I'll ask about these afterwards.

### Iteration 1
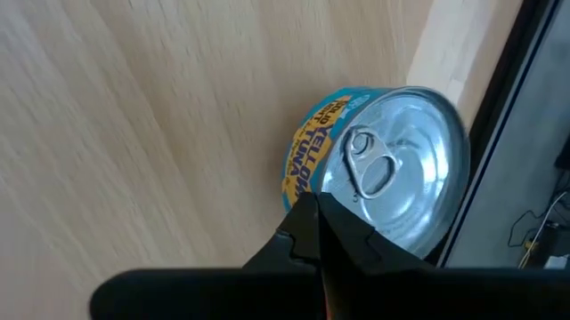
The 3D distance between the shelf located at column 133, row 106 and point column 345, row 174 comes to 93 millimeters.

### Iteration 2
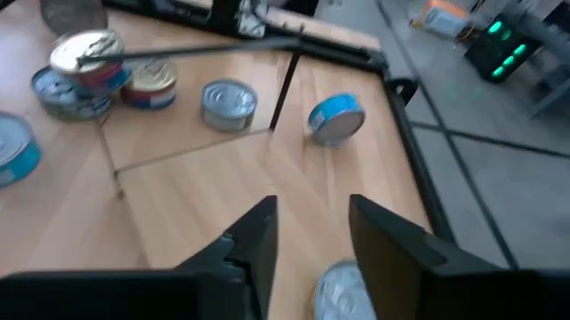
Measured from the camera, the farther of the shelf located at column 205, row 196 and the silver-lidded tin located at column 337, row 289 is the shelf.
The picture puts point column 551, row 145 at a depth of 2521 millimeters.
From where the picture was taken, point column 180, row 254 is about 274 millimeters away.
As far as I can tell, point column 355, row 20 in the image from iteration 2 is 3207 millimeters from the camera.

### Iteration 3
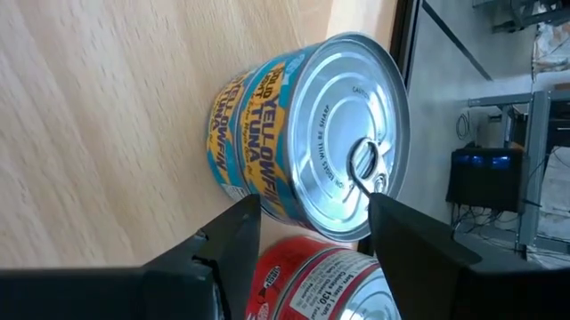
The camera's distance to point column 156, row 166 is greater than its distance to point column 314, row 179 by 22 millimeters.
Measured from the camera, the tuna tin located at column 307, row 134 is 113 millimeters away.
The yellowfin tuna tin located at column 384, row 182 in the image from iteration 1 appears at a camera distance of 130 millimeters.
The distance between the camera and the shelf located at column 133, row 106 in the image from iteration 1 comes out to 121 millimeters.

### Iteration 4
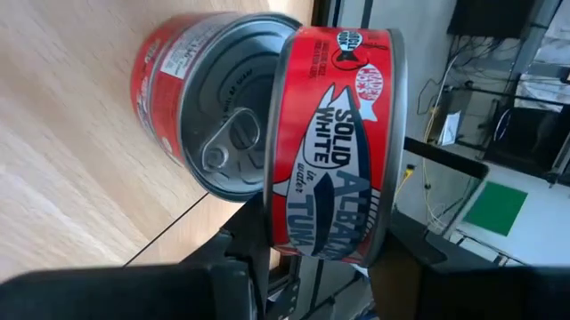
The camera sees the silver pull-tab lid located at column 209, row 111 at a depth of 115 millimeters.

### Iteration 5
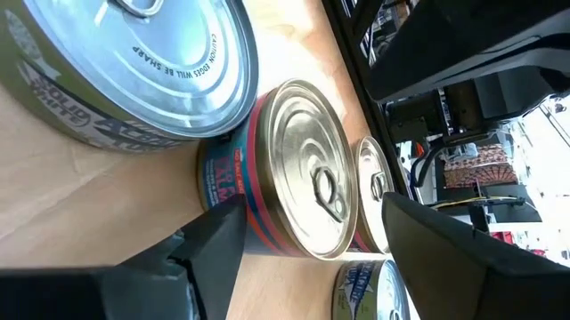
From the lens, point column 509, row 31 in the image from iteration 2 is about 2786 millimeters away.
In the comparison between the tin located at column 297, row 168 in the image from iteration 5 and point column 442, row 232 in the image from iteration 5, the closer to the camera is point column 442, row 232 in the image from iteration 5.
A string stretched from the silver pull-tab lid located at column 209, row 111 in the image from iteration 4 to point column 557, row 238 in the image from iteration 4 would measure 5057 millimeters.
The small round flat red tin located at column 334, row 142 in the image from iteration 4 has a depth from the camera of 74 millimeters.
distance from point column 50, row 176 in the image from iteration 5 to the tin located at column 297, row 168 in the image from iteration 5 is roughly 82 millimeters
